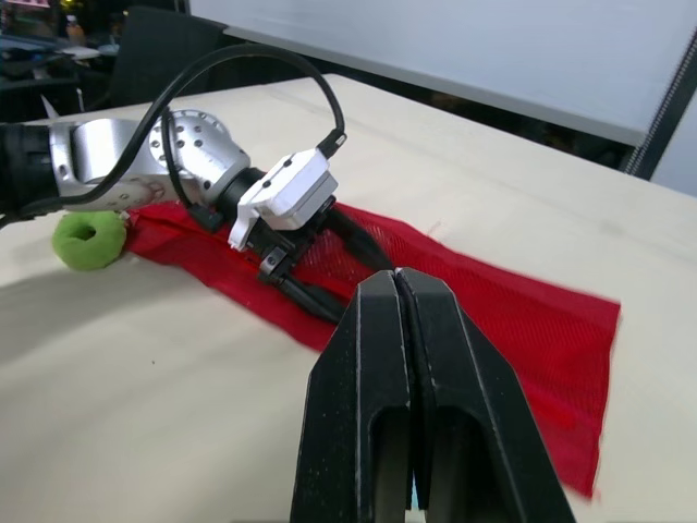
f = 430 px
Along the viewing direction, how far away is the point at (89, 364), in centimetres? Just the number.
27.4
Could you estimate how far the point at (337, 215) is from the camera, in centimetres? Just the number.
30.9
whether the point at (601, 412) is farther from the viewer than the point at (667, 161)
no
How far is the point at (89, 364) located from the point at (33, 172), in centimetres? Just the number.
12.8
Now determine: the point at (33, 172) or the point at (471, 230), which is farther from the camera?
point at (471, 230)
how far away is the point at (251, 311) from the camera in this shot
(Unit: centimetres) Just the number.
31.8
